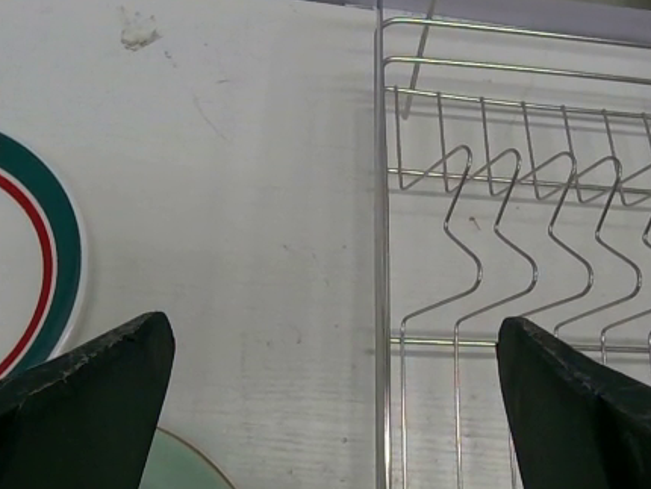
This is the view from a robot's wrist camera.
Q1. Depth estimate for the surface at <635, 386>, please.
A: 2.3 inches
B: 1.4 inches
C: 3.6 inches
D: 5.8 inches
A1. C

Q2. Range to the surface at <24, 217>?
A: 19.6 inches
B: 13.9 inches
A2. B

Q3. What's the length of the vector from the surface at <144, 102> to the surface at <82, 412>?
A: 6.9 inches
B: 13.3 inches
C: 49.5 inches
D: 25.6 inches
A3. B

Q4. Which is nearer to the camera, would you say: the surface at <539, 31> or the surface at <130, 177>?
A: the surface at <130, 177>
B: the surface at <539, 31>
A4. A

Q5. Say the depth of the surface at <144, 102>.
A: 11.1 inches
B: 16.0 inches
A5. B

Q6. Work out how far the surface at <615, 276> is from the camera's viewpoint.
A: 68.2 inches
B: 144.7 inches
C: 15.1 inches
D: 32.1 inches
A6. C

Q7. Say how far the surface at <24, 217> is from the surface at <130, 177>.
A: 1.3 inches
B: 2.6 inches
C: 0.7 inches
A7. B

